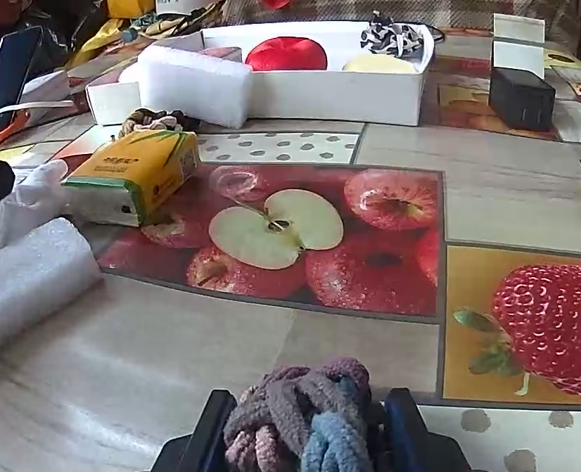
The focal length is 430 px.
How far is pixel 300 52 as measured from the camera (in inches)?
13.14

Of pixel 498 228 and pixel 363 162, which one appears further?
pixel 363 162

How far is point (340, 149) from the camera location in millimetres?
273

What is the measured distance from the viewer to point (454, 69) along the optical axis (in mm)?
440

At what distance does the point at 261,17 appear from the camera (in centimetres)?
85.0

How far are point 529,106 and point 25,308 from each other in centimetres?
34.3

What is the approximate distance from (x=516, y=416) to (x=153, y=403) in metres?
0.113

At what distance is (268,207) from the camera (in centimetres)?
22.2

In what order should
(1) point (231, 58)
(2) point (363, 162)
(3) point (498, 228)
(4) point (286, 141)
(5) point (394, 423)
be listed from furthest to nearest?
(1) point (231, 58)
(4) point (286, 141)
(2) point (363, 162)
(3) point (498, 228)
(5) point (394, 423)

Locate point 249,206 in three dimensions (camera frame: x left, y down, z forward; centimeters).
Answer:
(2.1, -1.5, 22.5)

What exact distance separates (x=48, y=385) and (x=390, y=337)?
12.4 centimetres

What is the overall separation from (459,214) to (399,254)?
45 millimetres

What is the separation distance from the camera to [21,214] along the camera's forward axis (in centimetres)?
18.4

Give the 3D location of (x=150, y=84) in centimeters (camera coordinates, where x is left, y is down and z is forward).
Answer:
(10.7, -11.9, 30.9)

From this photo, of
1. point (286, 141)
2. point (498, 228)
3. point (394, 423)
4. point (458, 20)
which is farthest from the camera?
point (458, 20)

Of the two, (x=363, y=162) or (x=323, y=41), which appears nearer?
(x=363, y=162)

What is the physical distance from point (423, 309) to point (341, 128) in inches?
7.21

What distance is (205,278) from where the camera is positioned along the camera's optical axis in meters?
0.179

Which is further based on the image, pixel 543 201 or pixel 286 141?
pixel 286 141

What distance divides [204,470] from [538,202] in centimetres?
20.5

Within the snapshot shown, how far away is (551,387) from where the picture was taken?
11.2 centimetres

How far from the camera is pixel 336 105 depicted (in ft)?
1.002

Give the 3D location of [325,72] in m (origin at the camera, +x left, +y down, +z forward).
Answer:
(-0.023, -0.116, 0.291)
